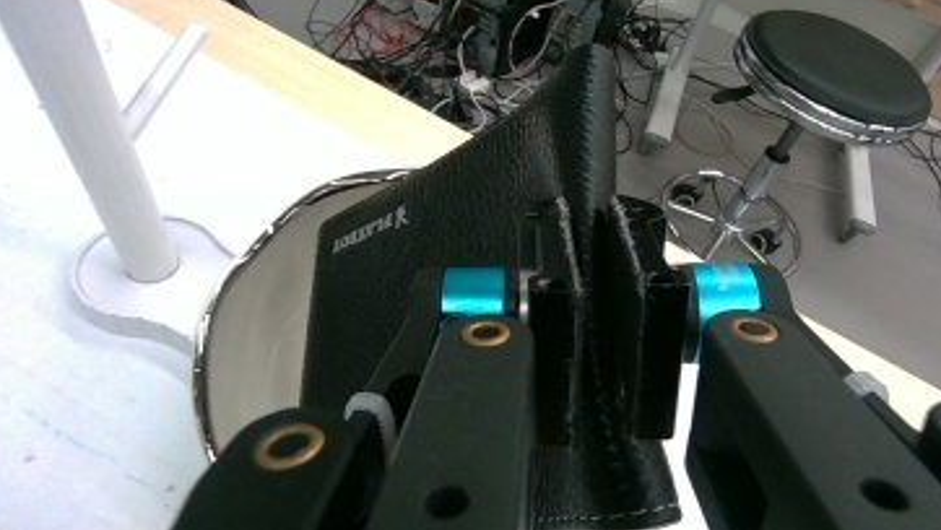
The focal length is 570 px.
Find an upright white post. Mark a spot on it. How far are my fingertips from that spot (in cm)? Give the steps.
Where the fingertips would meet: at (584, 310), depth ≈ 11.2 cm
Upright white post: at (79, 123), depth ≈ 18.2 cm
Forward = object depth − fingertip depth = 18.2 − 11.2 = 7.0 cm
Right of the fingertips ≈ -15.9 cm
Down from the fingertips ≈ -5.7 cm
Total distance = √(forward² + right² + down²) = √(7.0² + (-15.9)² + (-5.7)²) = 18.3 cm
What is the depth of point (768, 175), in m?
1.072
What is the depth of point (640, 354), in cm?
9.0
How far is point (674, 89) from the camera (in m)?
1.603
